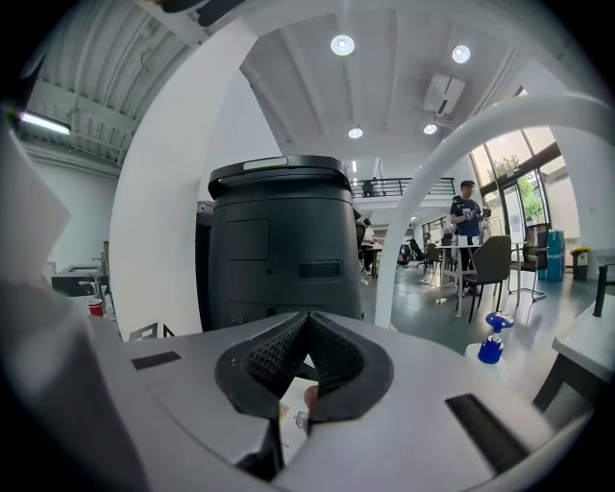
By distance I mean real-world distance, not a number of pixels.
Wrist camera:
Question: What distance is there between point (218,280) and point (298,271)? Answer in a sentence.
Answer: The real-world distance between point (218,280) and point (298,271) is approximately 28.0 cm.

Question: From where this photo was taken, how far away is point (303,146)? Answer in a sentence.
Answer: The depth of point (303,146) is 545.7 cm.

Question: Point (310,207) to point (309,207), how far? Answer in a sentence.
Answer: The distance separating point (310,207) and point (309,207) is roughly 0.3 cm.

Question: Point (303,146) is how far from point (260,234)? Answer in a sentence.
Answer: distance from point (260,234) to point (303,146) is roughly 643.1 cm

Question: How much distance separates the camera from point (328,281)? Answer in a sentence.
Answer: The range from the camera to point (328,281) is 40.7 cm.

Question: Checking: how far is point (309,207) from my camera right now? Answer in a sentence.
Answer: In camera coordinates, point (309,207) has a depth of 42.7 cm.

Question: Estimate depth: point (310,207). Answer in a sentence.
Answer: The range from the camera to point (310,207) is 42.7 cm.

